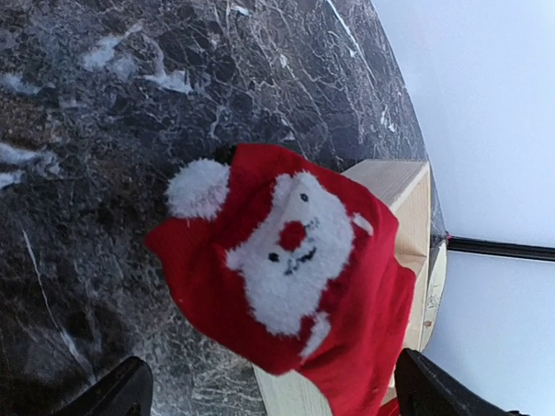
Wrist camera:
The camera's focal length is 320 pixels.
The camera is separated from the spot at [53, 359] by 0.075 meters.
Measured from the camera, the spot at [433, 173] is 0.524 meters away.
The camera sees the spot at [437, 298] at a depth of 0.561 meters.
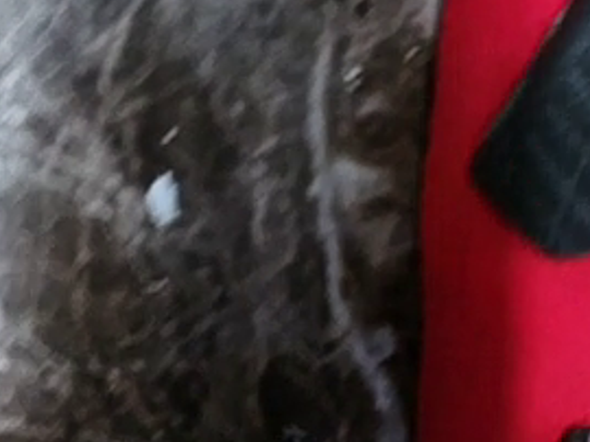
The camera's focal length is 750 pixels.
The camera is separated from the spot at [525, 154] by 0.069 meters.
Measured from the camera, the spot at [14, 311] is 0.080 meters away.
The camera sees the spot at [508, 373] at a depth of 0.082 meters.
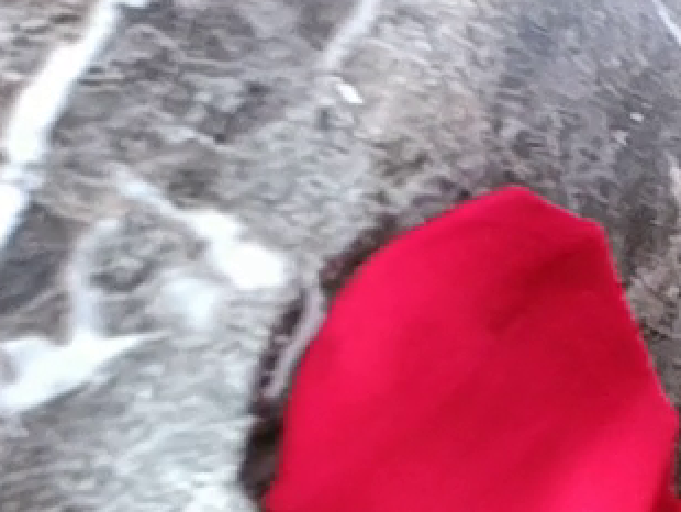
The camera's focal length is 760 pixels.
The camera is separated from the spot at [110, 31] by 0.094 meters.
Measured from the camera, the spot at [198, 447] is 0.097 meters away.
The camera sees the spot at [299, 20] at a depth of 0.111 meters.
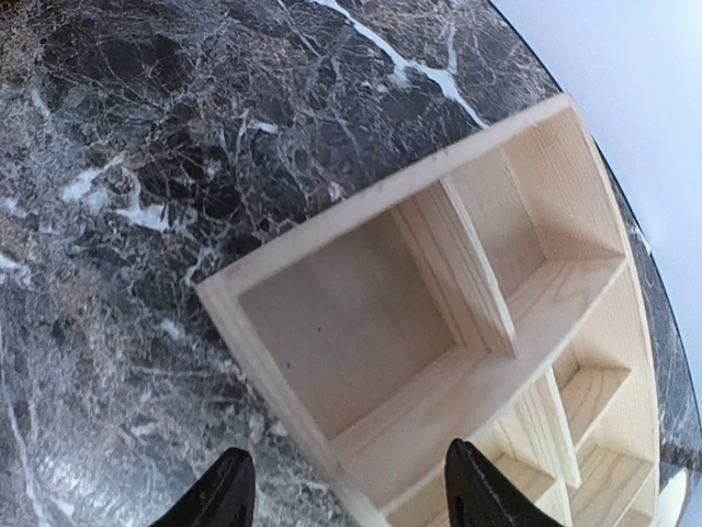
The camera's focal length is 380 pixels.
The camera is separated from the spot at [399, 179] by 0.096 meters.
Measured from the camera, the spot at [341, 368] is 0.145 meters away.
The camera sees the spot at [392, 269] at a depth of 0.154 meters.
